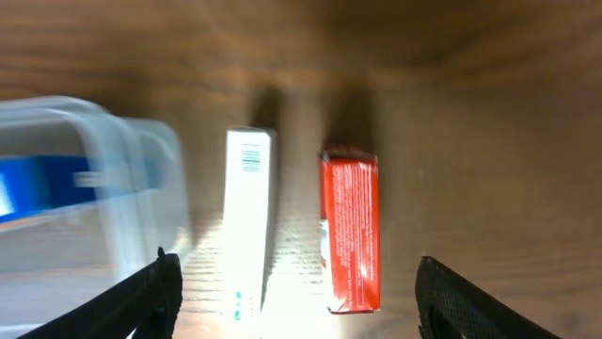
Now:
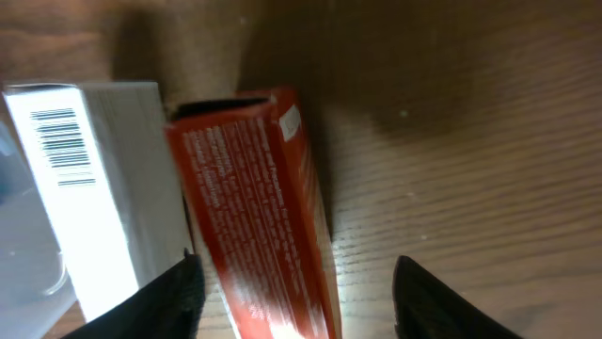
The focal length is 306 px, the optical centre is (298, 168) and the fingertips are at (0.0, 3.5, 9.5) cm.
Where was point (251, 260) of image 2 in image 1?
[348, 232]
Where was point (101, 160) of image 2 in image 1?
[266, 172]
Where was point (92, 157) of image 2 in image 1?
[262, 170]
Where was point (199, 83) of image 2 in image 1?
[302, 134]
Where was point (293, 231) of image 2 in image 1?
[372, 220]
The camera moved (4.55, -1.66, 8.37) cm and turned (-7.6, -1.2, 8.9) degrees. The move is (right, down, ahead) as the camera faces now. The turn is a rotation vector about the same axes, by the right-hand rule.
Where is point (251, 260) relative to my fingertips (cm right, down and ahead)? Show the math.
Match in image 1: (348, 232)
Lens distortion: small
Corrected for the turn = (348, 232) rotated by (7.6, 1.2, -8.9) degrees = (360, 182)
Parallax in x = 360 - 251 = 109 px
Pixels from centre = 360 - 298 = 62 px
Depth = (focal length * move right - pixels from centre * move ahead) / parallax = (306 * 4.55 - 62 * 8.37) / 109 = (1392.3 - 518.94) / 109 = 873.36 / 109 = 8.0 cm
Right of the camera = (x - centre x) * depth / focal length = (251 - 298) * 8.0 / 306 = -1.2 cm
Down from the camera = (y - centre y) * depth / focal length = (260 - 168) * 8.0 / 306 = 2.4 cm
Offset = (right, down, depth) - fingertips = (-1.2, 2.4, 8.0) - (0.0, 3.5, 9.5) = (-1.2, -1.1, -1.5) cm
If I closed now, would that point be between the fingertips? maybe
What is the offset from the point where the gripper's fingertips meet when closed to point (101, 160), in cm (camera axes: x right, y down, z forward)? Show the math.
Match in image 1: (266, 172)
Lens distortion: small
Corrected for the turn = (266, 172) rotated by (7.6, 1.2, -8.9) degrees = (270, 136)
Parallax in x = 270 - 101 = 169 px
Pixels from centre = 270 - 298 = -28 px
Depth = (focal length * move right - pixels from centre * move ahead) / parallax = (306 * 4.55 - (-28) * 8.37) / 169 = (1392.3 - (-234.36)) / 169 = 1626.66 / 169 = 9.6 cm
Right of the camera = (x - centre x) * depth / focal length = (101 - 298) * 9.6 / 306 = -6.2 cm
Down from the camera = (y - centre y) * depth / focal length = (160 - 168) * 9.6 / 306 = -0.3 cm
Offset = (right, down, depth) - fingertips = (-6.2, -0.3, 9.6) - (0.0, 3.5, 9.5) = (-6.2, -3.8, 0.1) cm
If I closed now, would that point be between the fingertips? no
